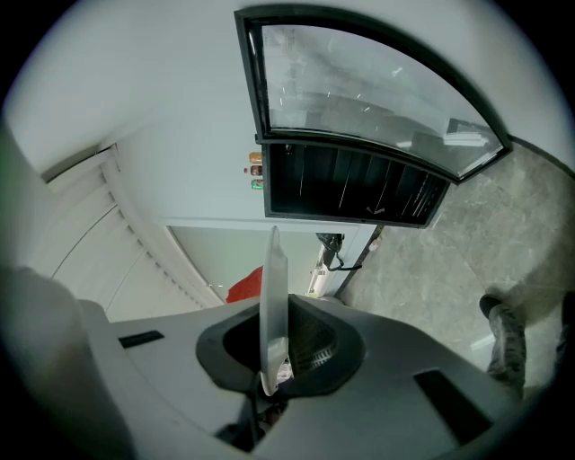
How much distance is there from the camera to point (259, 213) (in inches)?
37.00

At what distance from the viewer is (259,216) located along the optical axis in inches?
37.74
